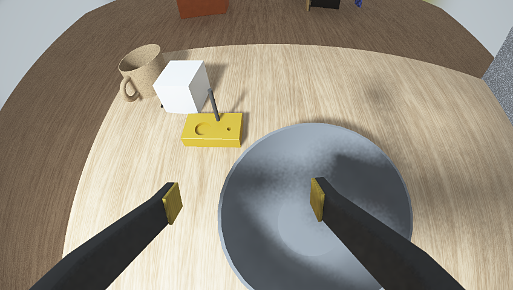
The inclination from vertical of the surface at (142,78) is 2 degrees.
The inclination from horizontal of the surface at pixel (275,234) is 12 degrees.
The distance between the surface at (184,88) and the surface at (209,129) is 0.06 meters.
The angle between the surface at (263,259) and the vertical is 44 degrees.
